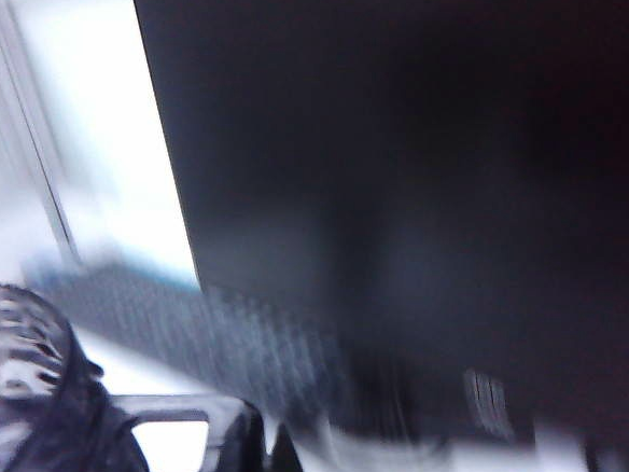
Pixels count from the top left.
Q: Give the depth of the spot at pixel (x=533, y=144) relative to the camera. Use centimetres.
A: 21.7 cm
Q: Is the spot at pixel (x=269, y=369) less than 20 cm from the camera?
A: No
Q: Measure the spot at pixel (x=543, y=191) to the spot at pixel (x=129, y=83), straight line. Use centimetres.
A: 48.3 cm
